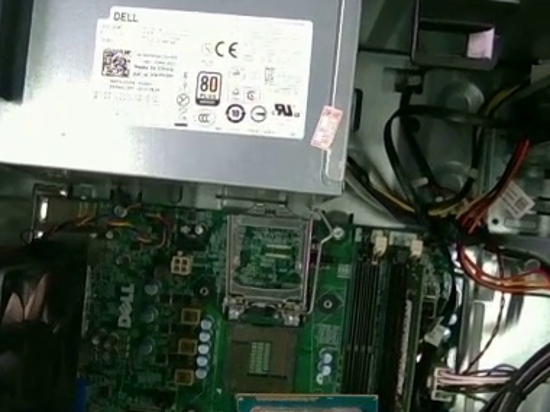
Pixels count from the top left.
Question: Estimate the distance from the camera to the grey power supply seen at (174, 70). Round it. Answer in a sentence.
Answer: The camera's distance to the grey power supply seen at (174, 70) comes out to 21 cm.

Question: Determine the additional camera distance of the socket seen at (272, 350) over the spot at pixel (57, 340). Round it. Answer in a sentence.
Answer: The camera's distance to the socket seen at (272, 350) is greater than its distance to the spot at pixel (57, 340) by 6 cm.

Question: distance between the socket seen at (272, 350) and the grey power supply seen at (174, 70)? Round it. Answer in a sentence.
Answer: The 3D distance between the socket seen at (272, 350) and the grey power supply seen at (174, 70) comes to 19 cm.

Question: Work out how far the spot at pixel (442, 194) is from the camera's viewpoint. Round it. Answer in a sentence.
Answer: The distance from the camera to the spot at pixel (442, 194) is 34 cm.

